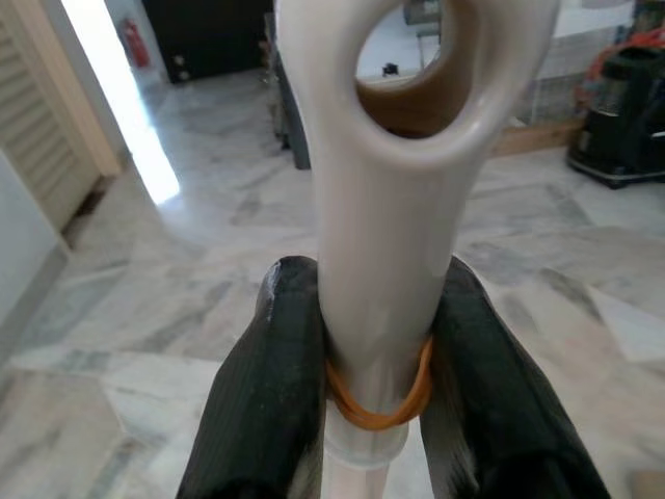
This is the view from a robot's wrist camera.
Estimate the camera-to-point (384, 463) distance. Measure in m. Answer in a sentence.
Point (384, 463) appears at a camera distance of 0.112 m.

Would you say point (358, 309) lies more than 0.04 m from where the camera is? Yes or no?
Yes.

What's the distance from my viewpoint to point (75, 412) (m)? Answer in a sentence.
The camera sees point (75, 412) at a depth of 1.013 m.

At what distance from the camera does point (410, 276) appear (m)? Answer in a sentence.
In this image, the depth of point (410, 276) is roughly 0.062 m.

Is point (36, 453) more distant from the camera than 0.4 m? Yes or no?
Yes.

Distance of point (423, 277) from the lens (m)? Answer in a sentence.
Measured from the camera, point (423, 277) is 0.063 m away.

